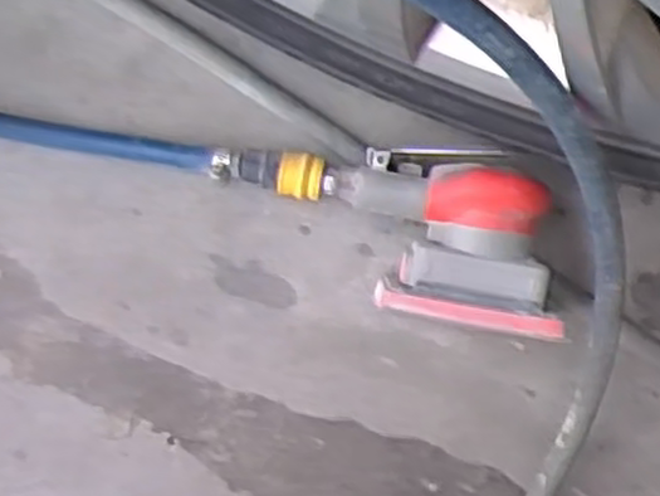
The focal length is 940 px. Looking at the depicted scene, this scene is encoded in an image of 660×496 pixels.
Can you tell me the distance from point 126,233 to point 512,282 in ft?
0.70

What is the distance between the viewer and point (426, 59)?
449mm

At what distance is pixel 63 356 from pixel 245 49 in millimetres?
204

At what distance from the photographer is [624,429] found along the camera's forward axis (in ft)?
1.84

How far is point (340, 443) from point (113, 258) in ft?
0.55

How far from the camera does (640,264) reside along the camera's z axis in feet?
1.83

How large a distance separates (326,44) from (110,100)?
14.4cm

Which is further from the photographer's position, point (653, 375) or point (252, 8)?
point (653, 375)

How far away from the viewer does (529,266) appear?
482 mm

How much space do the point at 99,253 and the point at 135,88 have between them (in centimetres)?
9.7

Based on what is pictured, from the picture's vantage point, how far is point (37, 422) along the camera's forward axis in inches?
21.07

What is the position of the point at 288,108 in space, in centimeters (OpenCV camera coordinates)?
(-2.4, -7.9, 53.7)

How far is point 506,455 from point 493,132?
19.7cm

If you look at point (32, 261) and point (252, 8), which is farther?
point (32, 261)

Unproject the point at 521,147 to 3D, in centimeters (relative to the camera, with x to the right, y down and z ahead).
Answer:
(10.1, -5.3, 49.2)

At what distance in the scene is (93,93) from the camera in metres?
0.55

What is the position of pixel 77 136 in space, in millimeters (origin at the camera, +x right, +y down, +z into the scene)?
(-140, -62, 525)

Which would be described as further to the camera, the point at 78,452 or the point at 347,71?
the point at 78,452

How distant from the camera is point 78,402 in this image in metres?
0.53

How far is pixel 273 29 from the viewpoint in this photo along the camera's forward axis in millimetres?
478

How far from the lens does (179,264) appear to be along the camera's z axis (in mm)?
534
